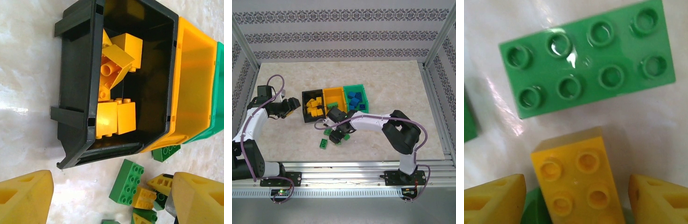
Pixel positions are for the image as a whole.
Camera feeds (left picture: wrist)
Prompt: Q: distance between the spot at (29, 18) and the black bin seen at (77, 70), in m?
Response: They're about 0.075 meters apart.

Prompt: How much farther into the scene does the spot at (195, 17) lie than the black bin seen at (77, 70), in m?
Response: Close to 0.223 meters.

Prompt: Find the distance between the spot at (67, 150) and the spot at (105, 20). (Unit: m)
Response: Roughly 0.158 meters in a straight line.

